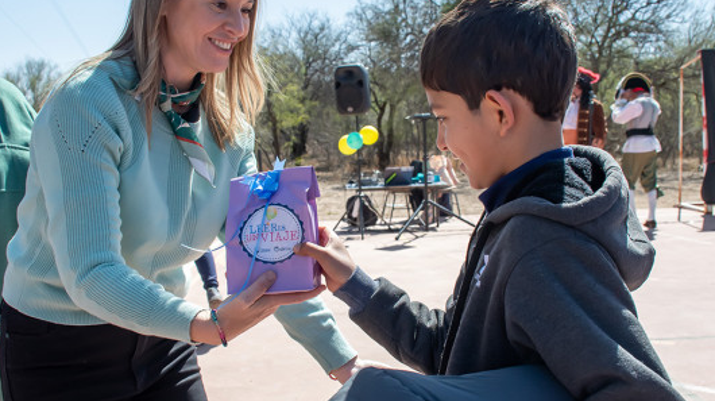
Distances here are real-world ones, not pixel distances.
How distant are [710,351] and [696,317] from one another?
73 cm

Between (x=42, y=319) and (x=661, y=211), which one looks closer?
(x=42, y=319)

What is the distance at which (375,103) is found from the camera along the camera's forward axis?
3048cm

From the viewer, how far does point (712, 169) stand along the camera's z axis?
10.1 m

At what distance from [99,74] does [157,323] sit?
59 cm

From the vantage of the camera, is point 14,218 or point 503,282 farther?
point 14,218

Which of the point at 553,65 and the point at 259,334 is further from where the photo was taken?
the point at 259,334

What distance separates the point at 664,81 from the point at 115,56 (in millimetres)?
26430

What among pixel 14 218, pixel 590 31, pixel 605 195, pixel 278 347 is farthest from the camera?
pixel 590 31

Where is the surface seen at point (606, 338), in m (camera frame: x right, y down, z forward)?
(0.37, 0.21, 0.98)

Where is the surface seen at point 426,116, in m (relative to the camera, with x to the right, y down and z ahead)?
(0.79, -0.95, 7.51)

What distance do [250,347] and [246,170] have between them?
268cm

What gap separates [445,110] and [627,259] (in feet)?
1.48

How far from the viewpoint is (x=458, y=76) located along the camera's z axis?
1.27 metres

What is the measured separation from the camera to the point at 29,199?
155 centimetres

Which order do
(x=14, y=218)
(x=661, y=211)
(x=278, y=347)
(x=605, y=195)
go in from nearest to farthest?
(x=605, y=195) < (x=14, y=218) < (x=278, y=347) < (x=661, y=211)

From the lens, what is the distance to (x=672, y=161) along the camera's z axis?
2852 centimetres

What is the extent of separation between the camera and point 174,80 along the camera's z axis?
174cm

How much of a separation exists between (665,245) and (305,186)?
7.06m

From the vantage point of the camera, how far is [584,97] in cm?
678

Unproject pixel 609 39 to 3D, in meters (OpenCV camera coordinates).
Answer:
(9.18, -5.85, 24.20)

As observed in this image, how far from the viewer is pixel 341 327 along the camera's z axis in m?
4.76

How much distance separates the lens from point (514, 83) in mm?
1238
